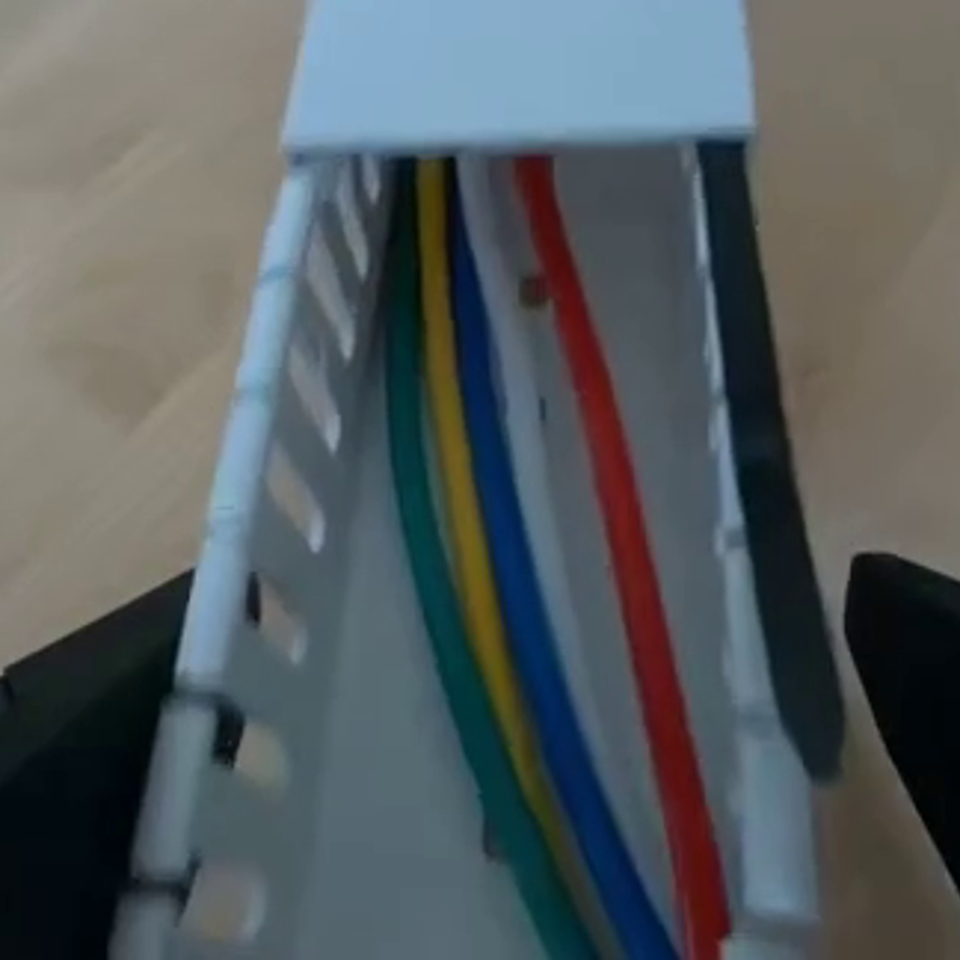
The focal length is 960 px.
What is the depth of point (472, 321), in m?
0.139
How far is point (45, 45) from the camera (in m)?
0.187
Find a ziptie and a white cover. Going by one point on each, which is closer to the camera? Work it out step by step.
Ziptie: at (783, 576), depth ≈ 8.3 cm
White cover: at (517, 28), depth ≈ 10.5 cm
Compare the depths: 8.3 < 10.5
Closer: ziptie
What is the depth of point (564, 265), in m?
0.145
